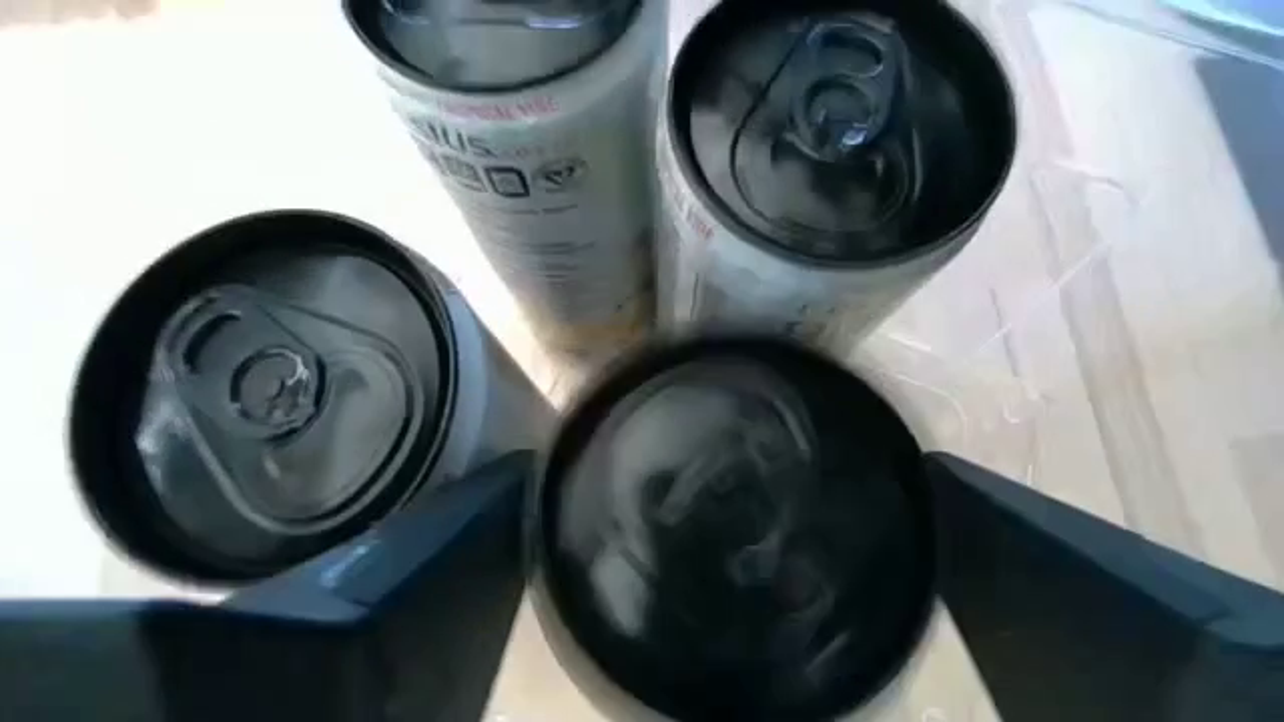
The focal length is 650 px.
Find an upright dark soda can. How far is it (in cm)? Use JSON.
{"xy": [733, 528], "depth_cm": 9.7}
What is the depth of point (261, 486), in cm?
9.3
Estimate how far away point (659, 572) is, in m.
0.096
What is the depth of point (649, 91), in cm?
12.3
